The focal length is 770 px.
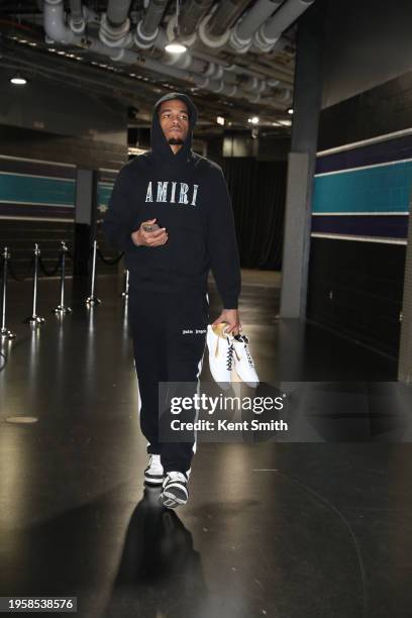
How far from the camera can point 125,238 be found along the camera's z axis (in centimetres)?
329

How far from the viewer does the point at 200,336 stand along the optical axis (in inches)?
130

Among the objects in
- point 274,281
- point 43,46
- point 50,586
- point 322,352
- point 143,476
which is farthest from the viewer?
point 274,281

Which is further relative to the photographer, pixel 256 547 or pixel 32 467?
pixel 32 467

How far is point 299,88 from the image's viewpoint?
10.2 metres

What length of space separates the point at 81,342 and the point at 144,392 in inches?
167

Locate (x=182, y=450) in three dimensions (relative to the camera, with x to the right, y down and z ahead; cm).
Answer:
(-10, 61, 329)

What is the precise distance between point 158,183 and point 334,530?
1.60 m

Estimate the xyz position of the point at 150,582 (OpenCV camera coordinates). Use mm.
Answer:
(-183, 908, 2551)

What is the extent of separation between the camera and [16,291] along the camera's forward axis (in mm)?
12477

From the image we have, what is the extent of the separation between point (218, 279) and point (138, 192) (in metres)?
0.51

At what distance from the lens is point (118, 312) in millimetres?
10242

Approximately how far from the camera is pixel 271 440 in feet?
14.4

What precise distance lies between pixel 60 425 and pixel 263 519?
5.75 feet

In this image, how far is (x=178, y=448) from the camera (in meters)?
3.29

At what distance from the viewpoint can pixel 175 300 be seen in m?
3.22

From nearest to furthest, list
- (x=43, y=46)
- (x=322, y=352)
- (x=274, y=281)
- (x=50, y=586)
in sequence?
1. (x=50, y=586)
2. (x=322, y=352)
3. (x=43, y=46)
4. (x=274, y=281)

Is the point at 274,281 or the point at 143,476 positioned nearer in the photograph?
the point at 143,476

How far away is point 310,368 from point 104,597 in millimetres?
4523

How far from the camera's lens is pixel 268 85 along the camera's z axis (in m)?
12.6

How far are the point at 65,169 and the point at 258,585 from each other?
1444cm

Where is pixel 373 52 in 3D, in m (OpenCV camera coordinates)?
(1.81, -2.79, 8.33)
